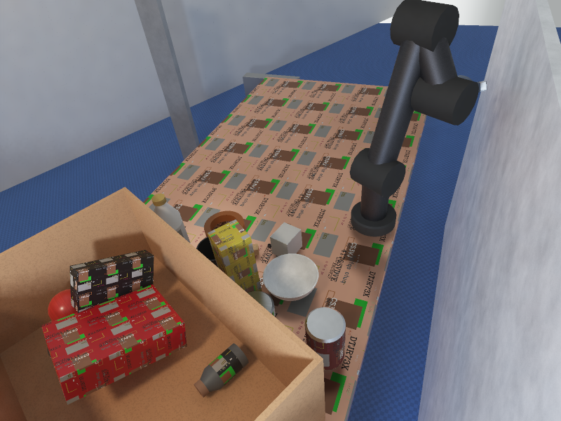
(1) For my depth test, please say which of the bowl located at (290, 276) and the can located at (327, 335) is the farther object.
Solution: bowl
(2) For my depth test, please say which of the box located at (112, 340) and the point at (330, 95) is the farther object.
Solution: point at (330, 95)
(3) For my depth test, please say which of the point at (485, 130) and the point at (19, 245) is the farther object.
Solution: point at (485, 130)
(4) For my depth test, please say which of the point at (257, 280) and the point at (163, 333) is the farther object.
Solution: point at (257, 280)
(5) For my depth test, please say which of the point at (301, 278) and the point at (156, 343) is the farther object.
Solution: point at (301, 278)
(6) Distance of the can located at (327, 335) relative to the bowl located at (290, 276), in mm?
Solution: 252
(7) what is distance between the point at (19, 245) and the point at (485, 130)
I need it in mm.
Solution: 1197
